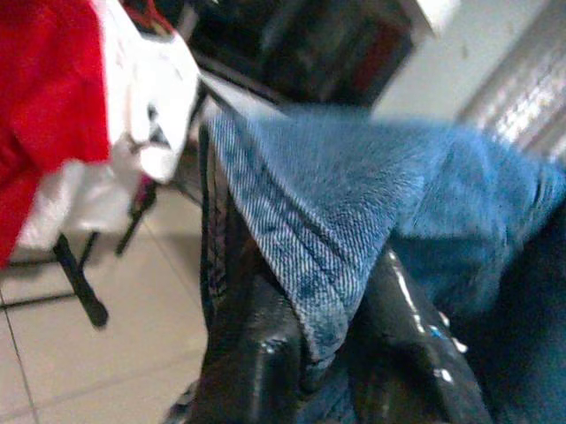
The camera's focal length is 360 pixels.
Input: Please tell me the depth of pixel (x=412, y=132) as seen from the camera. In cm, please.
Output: That's 9.2 cm.
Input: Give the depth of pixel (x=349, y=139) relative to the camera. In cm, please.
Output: Looks like 9.0 cm.
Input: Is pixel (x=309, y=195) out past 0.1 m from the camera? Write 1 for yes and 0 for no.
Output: 0
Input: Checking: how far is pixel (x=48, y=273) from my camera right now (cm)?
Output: It's about 96.6 cm away.
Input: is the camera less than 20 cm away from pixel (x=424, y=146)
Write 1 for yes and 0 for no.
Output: 1
